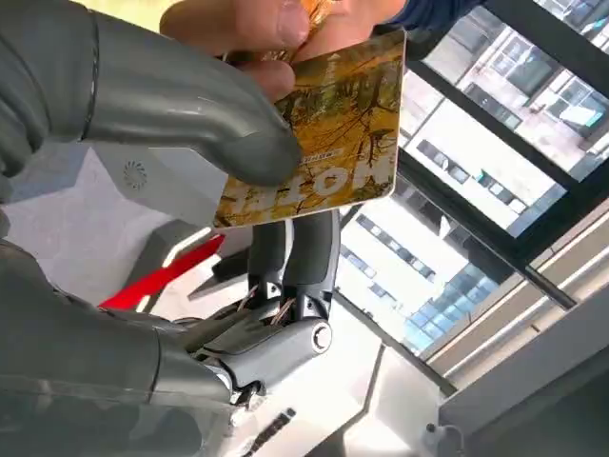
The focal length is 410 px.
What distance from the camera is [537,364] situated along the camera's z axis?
123.41 inches

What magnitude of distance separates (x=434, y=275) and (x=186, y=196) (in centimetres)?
325.3

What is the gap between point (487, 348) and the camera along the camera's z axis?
3.96m

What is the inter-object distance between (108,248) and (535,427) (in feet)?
11.09

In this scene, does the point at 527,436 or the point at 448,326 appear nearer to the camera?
the point at 527,436

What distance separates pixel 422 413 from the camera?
3.46m

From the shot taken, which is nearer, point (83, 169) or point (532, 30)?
point (83, 169)

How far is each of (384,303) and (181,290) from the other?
2029 mm

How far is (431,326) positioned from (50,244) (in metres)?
3.41

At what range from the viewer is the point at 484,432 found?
3.35 m

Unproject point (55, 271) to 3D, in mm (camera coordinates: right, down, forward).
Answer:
(-1429, 248, 2296)

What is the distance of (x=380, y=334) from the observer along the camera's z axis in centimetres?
396.6

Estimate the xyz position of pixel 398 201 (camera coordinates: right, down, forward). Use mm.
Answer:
(876, -255, 3910)

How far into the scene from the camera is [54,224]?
199.9 centimetres

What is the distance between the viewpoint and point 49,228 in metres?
1.98

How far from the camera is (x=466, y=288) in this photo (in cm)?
396.7

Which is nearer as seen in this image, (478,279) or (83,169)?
(83,169)
